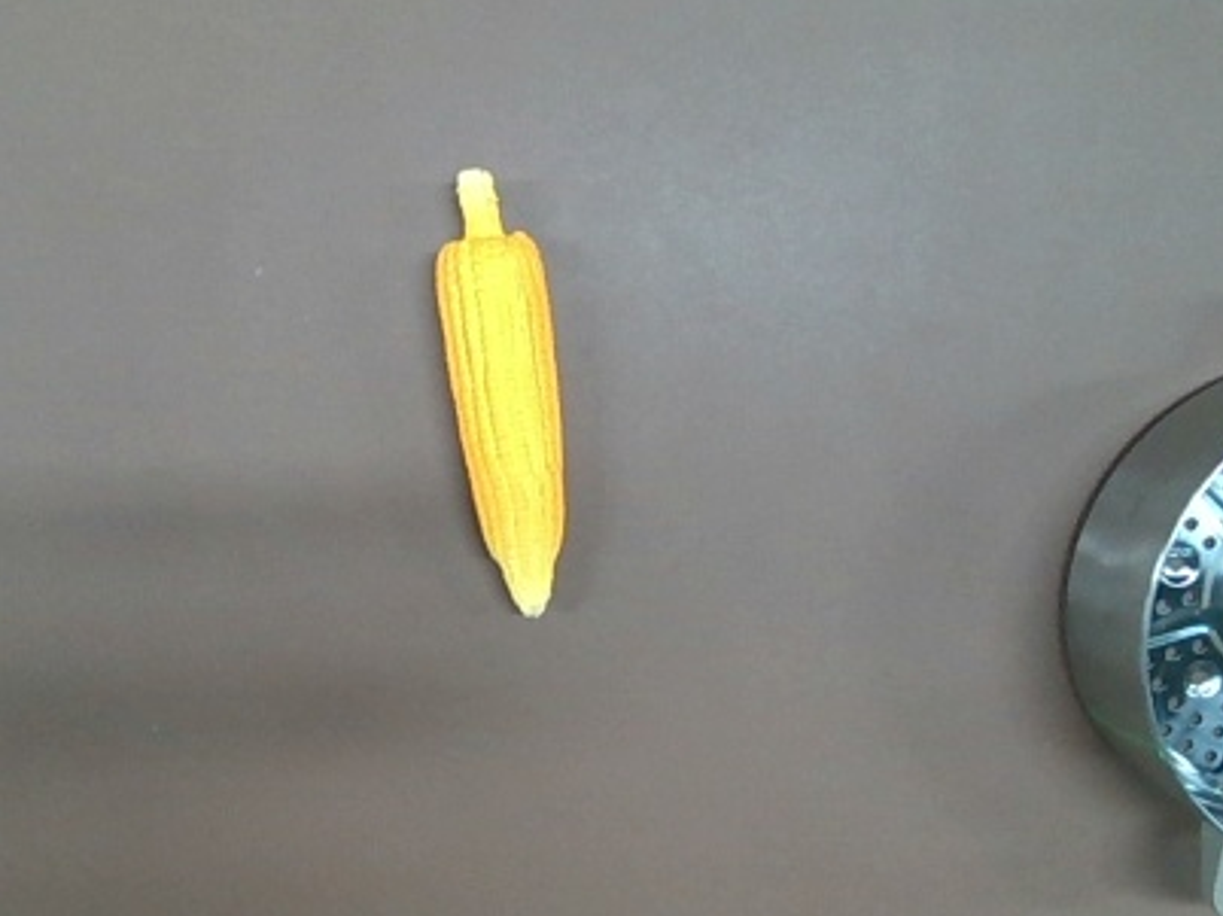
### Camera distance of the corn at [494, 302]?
about 20.5in

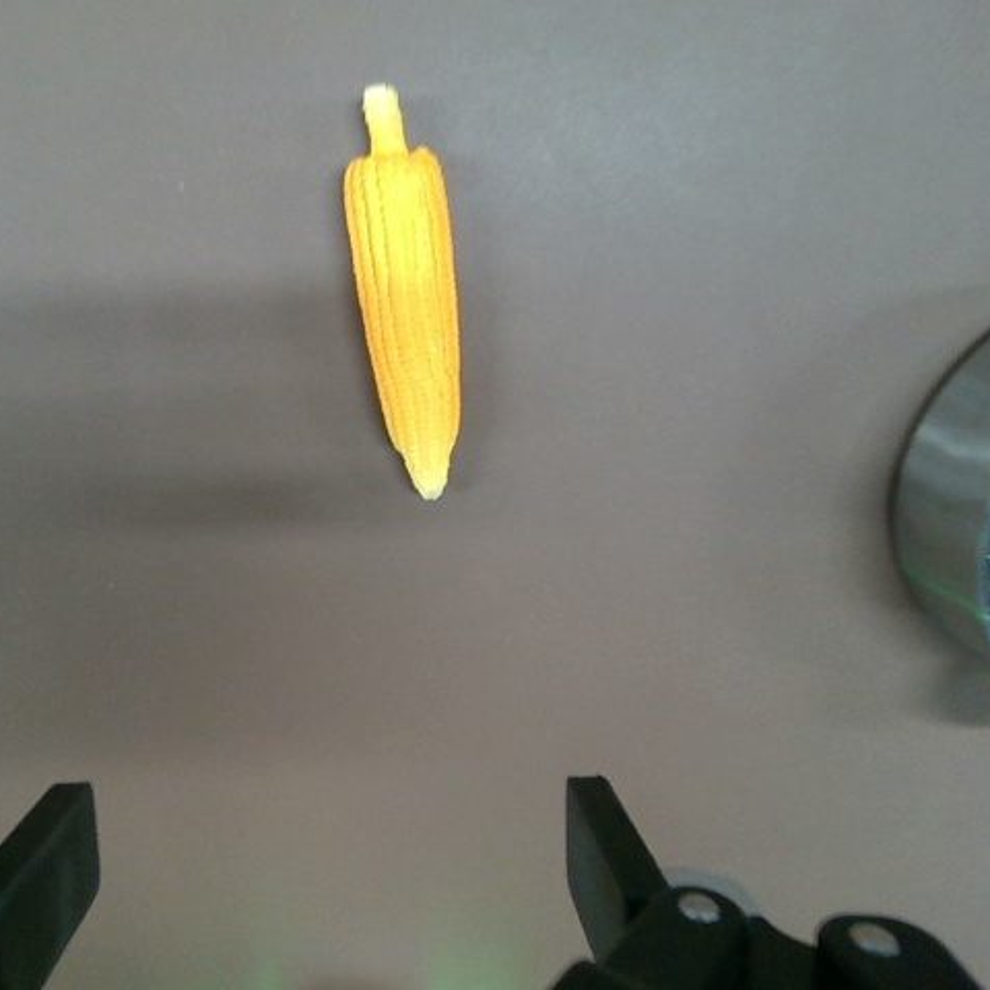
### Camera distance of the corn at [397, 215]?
about 14.6in

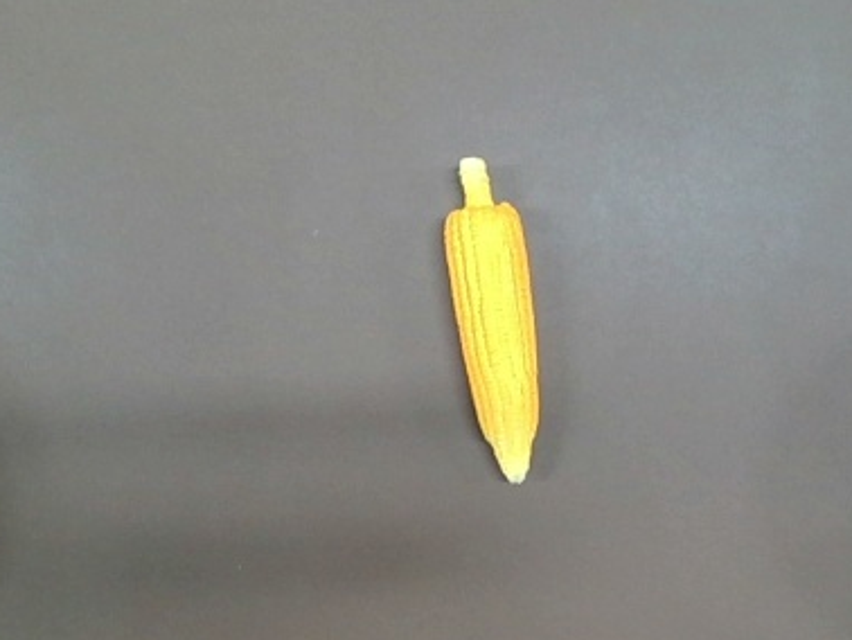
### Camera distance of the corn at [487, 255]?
about 20.9in

